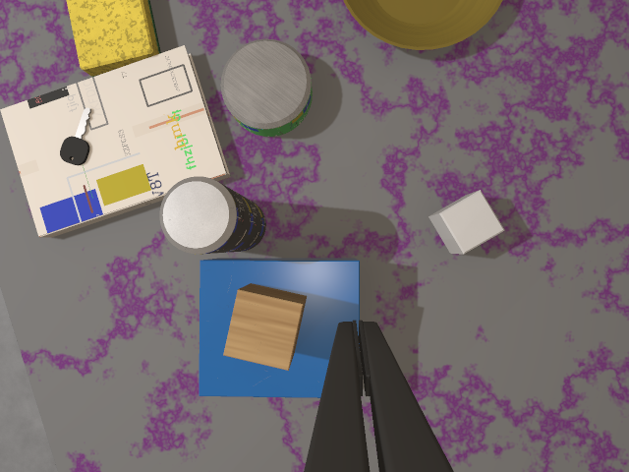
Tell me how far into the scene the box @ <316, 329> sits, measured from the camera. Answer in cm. It's about 33.3 centimeters away.
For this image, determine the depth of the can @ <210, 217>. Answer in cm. Estimated at 26.5 centimeters.
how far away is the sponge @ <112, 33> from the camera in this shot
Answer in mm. I'd estimate 384 millimeters.
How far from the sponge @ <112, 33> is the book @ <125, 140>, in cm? It comes to 10.2 centimeters.
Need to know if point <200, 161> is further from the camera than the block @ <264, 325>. Yes
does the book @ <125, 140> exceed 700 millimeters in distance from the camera No
